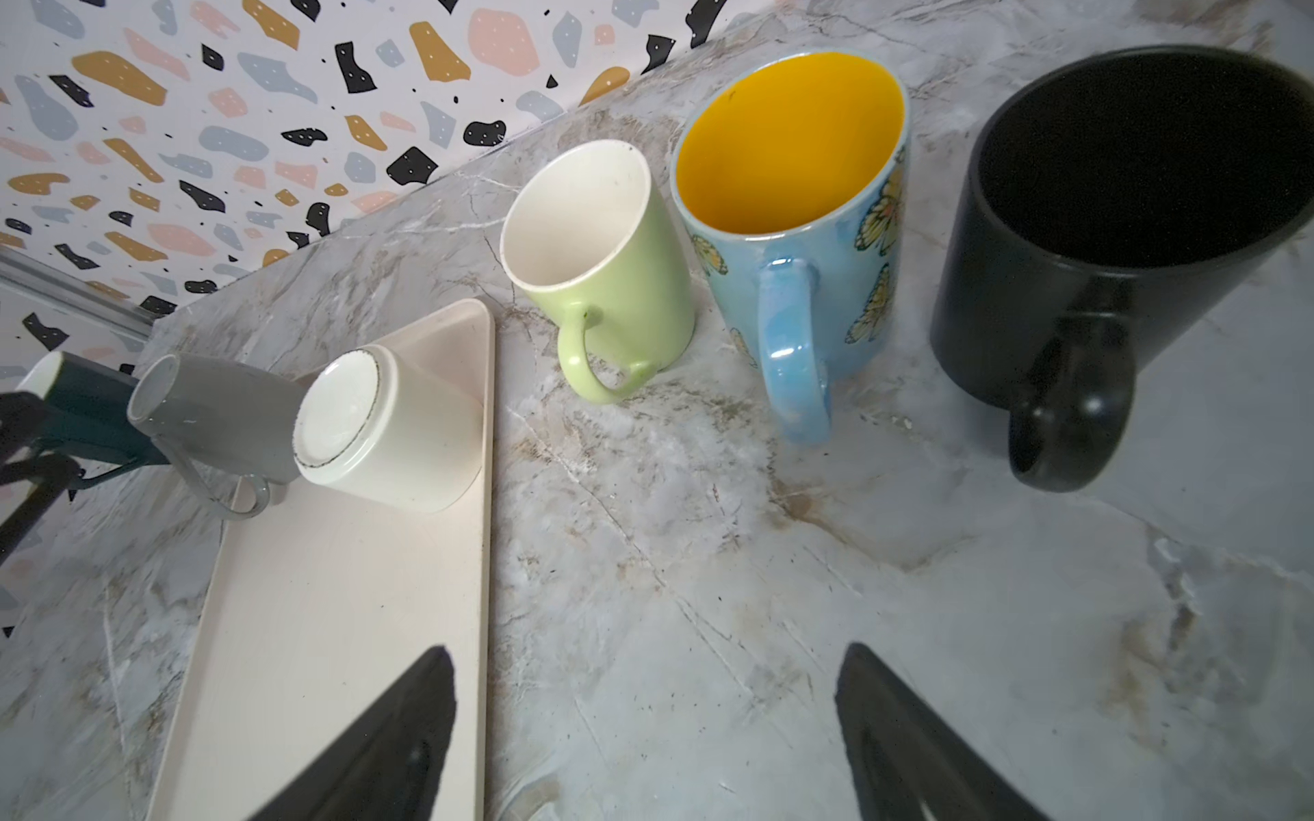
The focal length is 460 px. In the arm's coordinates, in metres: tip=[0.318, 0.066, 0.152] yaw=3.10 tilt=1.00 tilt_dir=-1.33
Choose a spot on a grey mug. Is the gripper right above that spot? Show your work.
Grey mug: pixel (212, 408)
Where the gripper would land: (770, 667)
Gap right in the picture ≈ -0.363 m
Gap up in the picture ≈ 0.150 m
Picture right, in the arm's axes = (cos(yaw), sin(yaw)) = (cos(3.10), sin(3.10)) = (-0.999, 0.042)
Picture up, in the arm's axes = (-sin(yaw), cos(yaw)) = (-0.042, -0.999)
Move = gap right · picture right + gap up · picture up = -0.363 · (-0.999, 0.042) + 0.150 · (-0.042, -0.999) = (0.356, -0.165) m
Goal = tip + move = (0.318, 0.066) + (0.356, -0.165) = (0.674, -0.099) m
Distance to move = √(0.356² + (-0.165)²) = 0.392 m
Lined up (within 0.02 m)? 0.392 ≥ 0.02, so no
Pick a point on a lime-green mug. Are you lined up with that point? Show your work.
Lime-green mug: pixel (590, 246)
Where the gripper would land: (770, 667)
Gap right in the picture ≈ -0.067 m
Gap up in the picture ≈ 0.199 m
Picture right, in the arm's axes = (cos(yaw), sin(yaw)) = (cos(3.10), sin(3.10)) = (-0.999, 0.042)
Picture up, in the arm's axes = (-sin(yaw), cos(yaw)) = (-0.042, -0.999)
Move = gap right · picture right + gap up · picture up = -0.067 · (-0.999, 0.042) + 0.199 · (-0.042, -0.999) = (0.059, -0.202) m
Goal = tip + move = (0.318, 0.066) + (0.059, -0.202) = (0.377, -0.136) m
Distance to move = √(0.059² + (-0.202)²) = 0.210 m
Lined up (within 0.02 m)? 0.210 ≥ 0.02, so no
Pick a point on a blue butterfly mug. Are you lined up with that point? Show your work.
Blue butterfly mug: pixel (791, 155)
Where the gripper would land: (770, 667)
Gap right in the picture ≈ 0.046 m
Gap up in the picture ≈ 0.191 m
Picture right, in the arm's axes = (cos(yaw), sin(yaw)) = (cos(3.10), sin(3.10)) = (-0.999, 0.042)
Picture up, in the arm's axes = (-sin(yaw), cos(yaw)) = (-0.042, -0.999)
Move = gap right · picture right + gap up · picture up = 0.046 · (-0.999, 0.042) + 0.191 · (-0.042, -0.999) = (-0.054, -0.189) m
Goal = tip + move = (0.318, 0.066) + (-0.054, -0.189) = (0.264, -0.123) m
Distance to move = √((-0.054)² + (-0.189)²) = 0.197 m
Lined up (within 0.02 m)? 0.197 ≥ 0.02, so no
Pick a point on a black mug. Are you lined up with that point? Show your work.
Black mug: pixel (1138, 186)
Where the gripper would land: (770, 667)
Gap right in the picture ≈ 0.163 m
Gap up in the picture ≈ 0.151 m
Picture right, in the arm's axes = (cos(yaw), sin(yaw)) = (cos(3.10), sin(3.10)) = (-0.999, 0.042)
Picture up, in the arm's axes = (-sin(yaw), cos(yaw)) = (-0.042, -0.999)
Move = gap right · picture right + gap up · picture up = 0.163 · (-0.999, 0.042) + 0.151 · (-0.042, -0.999) = (-0.169, -0.144) m
Goal = tip + move = (0.318, 0.066) + (-0.169, -0.144) = (0.149, -0.078) m
Distance to move = √((-0.169)² + (-0.144)²) = 0.222 m
Lined up (within 0.02 m)? 0.222 ≥ 0.02, so no
